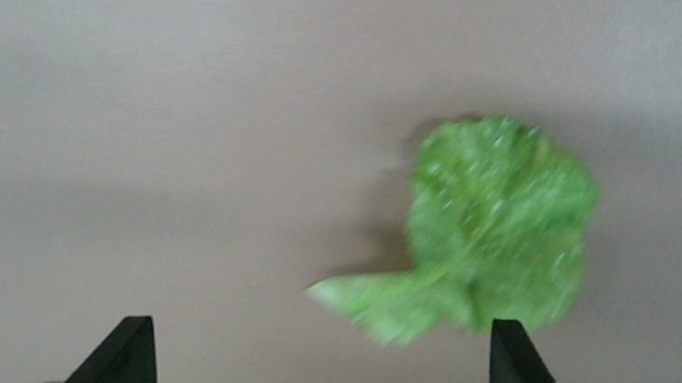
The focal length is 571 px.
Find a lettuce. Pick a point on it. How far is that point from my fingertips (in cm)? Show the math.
Where the fingertips would meet: at (322, 350), depth ≈ 16.4 cm
Lettuce: at (493, 225), depth ≈ 31.8 cm
Ahead = object depth − fingertip depth = 31.8 − 16.4 = 15.4 cm
Right of the fingertips ≈ 8.6 cm
Down from the fingertips ≈ -1.2 cm
Total distance = √(ahead² + right² + down²) = √(15.4² + 8.6² + (-1.2)²) = 17.7 cm
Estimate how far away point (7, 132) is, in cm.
32.4
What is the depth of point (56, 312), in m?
0.337
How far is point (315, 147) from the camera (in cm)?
32.6
